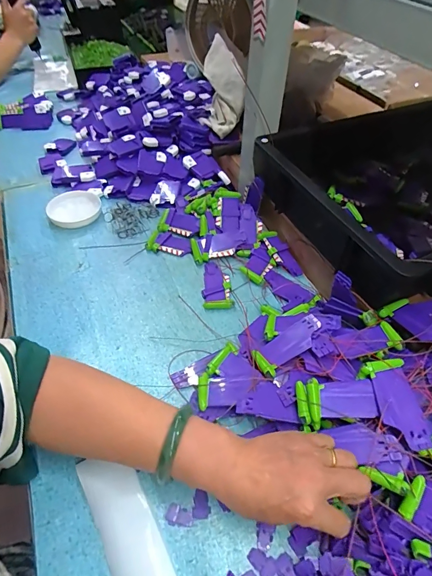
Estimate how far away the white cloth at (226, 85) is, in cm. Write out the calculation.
Endpoints: (226, 36), (221, 139)
Real size ≈ 19.9 cm
Size in the image = sqrt((226 - 221)^2 + (139 - 36)^2) = 103 px
Focal length ≈ 370 px
Distance = focal length * real size / size in the image = 370 * 19.9 / 103 = 71.5 cm
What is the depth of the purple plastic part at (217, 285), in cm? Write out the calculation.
Endpoints: (212, 261), (219, 309)
Real size ≈ 7.3 cm
Size in the image = sqrt((219 - 212)^2 + (309 - 261)^2) = 49 px
Distance = focal length * real size / size in the image = 370 * 7.3 / 49 = 55.1 cm
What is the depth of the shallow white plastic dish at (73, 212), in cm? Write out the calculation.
Endpoints: (45, 209), (101, 209)
Real size ≈ 10.2 cm
Size in the image = 101 - 45 = 56 px
Distance = focal length * real size / size in the image = 370 * 10.2 / 56 = 67.4 cm
